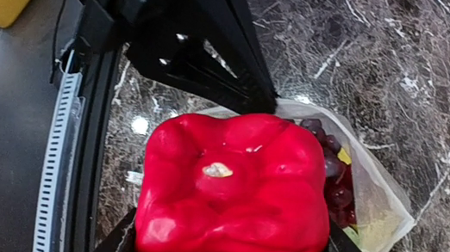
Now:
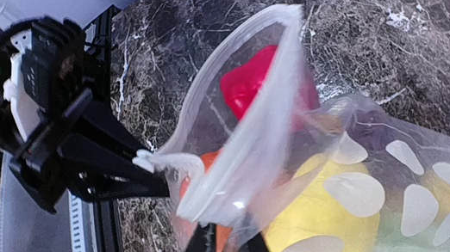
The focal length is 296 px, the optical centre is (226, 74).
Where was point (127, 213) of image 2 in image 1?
[112, 159]
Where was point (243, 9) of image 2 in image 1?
[282, 13]
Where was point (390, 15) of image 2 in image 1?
[405, 79]
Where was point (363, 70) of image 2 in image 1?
[367, 115]
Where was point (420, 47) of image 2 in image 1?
[417, 116]
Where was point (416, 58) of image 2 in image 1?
[411, 124]
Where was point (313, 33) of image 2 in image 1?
[338, 64]
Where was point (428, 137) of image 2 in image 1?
[397, 190]
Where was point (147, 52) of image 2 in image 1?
hidden
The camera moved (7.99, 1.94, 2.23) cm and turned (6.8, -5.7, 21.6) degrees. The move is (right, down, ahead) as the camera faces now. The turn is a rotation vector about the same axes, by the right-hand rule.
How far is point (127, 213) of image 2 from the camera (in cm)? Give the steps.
Same point in image 1: (112, 159)
Lens distortion: too large to triangulate
Depth by eye ≈ 37.5 cm
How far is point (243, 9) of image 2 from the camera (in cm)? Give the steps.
Same point in image 1: (282, 13)
Lens distortion: small
With the camera's turn undone = (282, 13) rotated by (-6.8, 5.7, -21.6) degrees = (291, 26)
Parallax in x = 291 − 243 = 48 px
Pixels from centre = 291 − 226 = 65 px
Depth = (focal length × move right − pixels from centre × move ahead) / parallax = (296 × 7.99 − 65 × 2.23) / 48 = (2365.04 − 144.95) / 48 = 2220.09 / 48 = 46.3 cm
